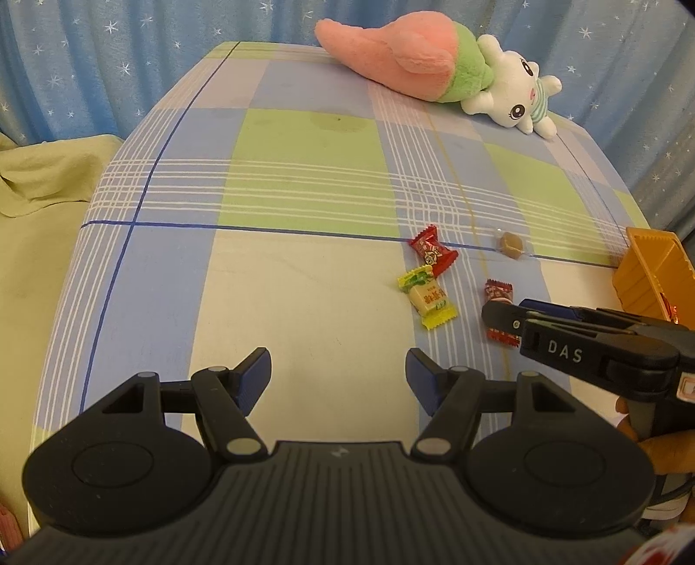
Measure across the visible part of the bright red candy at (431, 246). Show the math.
Real span ~ 3.5 cm
Edges: (420, 232), (448, 267)
Span in pixels = sqrt((448 - 420)**2 + (267 - 232)**2) = 45 px
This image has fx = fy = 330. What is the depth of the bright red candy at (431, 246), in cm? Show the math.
Depth = focal length * real span / span in pixels = 330 * 3.5 / 45 = 25.7 cm
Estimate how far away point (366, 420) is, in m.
0.185
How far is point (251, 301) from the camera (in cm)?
21.3
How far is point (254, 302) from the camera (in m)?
0.213
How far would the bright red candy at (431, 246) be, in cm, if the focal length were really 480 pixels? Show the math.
Depth = focal length * real span / span in pixels = 480 * 3.5 / 45 = 37.3 cm
